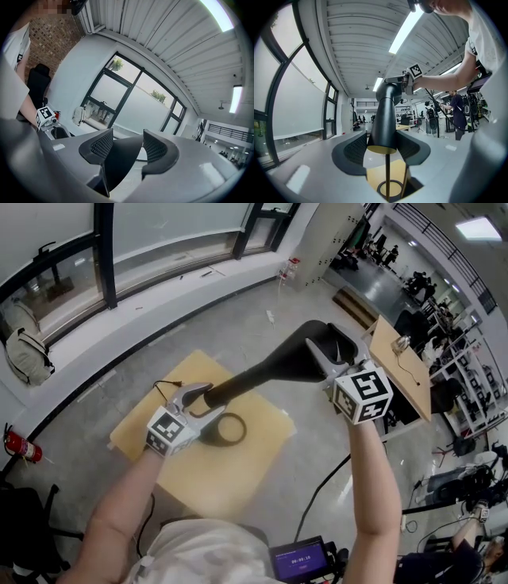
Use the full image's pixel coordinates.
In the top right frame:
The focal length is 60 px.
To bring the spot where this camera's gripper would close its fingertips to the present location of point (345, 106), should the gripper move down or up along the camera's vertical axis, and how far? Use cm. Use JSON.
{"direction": "down", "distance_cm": 20.6}

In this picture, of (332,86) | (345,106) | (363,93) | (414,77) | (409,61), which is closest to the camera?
(414,77)

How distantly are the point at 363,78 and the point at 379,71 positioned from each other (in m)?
0.838

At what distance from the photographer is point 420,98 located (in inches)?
190.61

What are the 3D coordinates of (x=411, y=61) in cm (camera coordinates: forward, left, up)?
(177.1, -108.5, 140.5)

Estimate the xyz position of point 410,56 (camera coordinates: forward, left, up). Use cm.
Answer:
(156.8, -95.3, 145.2)

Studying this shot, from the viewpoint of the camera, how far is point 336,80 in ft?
6.637

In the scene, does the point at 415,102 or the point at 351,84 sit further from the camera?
the point at 415,102

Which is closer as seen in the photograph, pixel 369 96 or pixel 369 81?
pixel 369 81

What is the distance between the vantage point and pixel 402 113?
460.4cm

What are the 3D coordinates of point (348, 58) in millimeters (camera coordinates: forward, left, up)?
(1505, 996, 1330)

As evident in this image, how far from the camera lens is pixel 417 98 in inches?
189.33

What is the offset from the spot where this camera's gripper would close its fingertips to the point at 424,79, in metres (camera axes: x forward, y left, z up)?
(0.148, -0.212, 0.164)

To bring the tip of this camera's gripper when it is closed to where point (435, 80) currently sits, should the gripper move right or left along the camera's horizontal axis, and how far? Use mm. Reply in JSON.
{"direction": "right", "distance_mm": 274}

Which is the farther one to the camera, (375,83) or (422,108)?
(422,108)

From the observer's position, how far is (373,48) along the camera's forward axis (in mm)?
1334

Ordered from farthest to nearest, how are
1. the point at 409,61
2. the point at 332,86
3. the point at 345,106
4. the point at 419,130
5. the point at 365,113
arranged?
1. the point at 365,113
2. the point at 419,130
3. the point at 345,106
4. the point at 332,86
5. the point at 409,61

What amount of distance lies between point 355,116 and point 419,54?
190.93 inches

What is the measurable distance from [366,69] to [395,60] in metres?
1.151

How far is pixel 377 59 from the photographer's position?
1707mm

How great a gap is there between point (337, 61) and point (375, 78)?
1.690 m

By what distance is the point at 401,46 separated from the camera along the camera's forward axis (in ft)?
3.720

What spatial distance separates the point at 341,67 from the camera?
5.813 ft

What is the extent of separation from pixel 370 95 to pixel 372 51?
123.69 inches

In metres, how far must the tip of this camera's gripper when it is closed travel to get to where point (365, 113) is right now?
4.943

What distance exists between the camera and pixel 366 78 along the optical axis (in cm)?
260.9

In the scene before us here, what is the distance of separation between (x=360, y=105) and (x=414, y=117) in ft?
15.694
